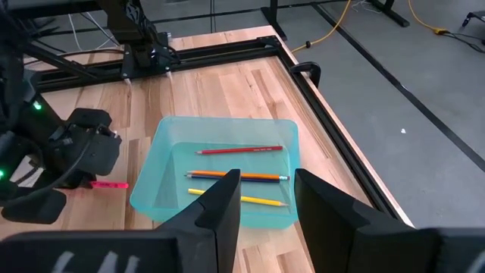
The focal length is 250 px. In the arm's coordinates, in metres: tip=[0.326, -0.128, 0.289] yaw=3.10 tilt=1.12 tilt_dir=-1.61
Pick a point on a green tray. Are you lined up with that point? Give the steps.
Green tray: at (163, 162)
Spot straight below the gripper: below the picture
Gap right in the picture ≈ -0.170 m
Gap up in the picture ≈ 0.220 m
Picture right, in the arm's axes = (cos(yaw), sin(yaw)) = (cos(3.10), sin(3.10)) = (-0.999, 0.042)
Picture up, in the arm's axes = (-sin(yaw), cos(yaw)) = (-0.042, -0.999)
Move = gap right × picture right + gap up × picture up = -0.170 × (-0.999, 0.042) + 0.220 × (-0.042, -0.999) = (0.161, -0.227) m
New position = tip + move = (0.326, -0.128) + (0.161, -0.227) = (0.487, -0.355) m
Distance to move = √(0.161² + (-0.227)²) = 0.278 m
Lined up (within 0.02 m)? 0.278 ≥ 0.02, so no
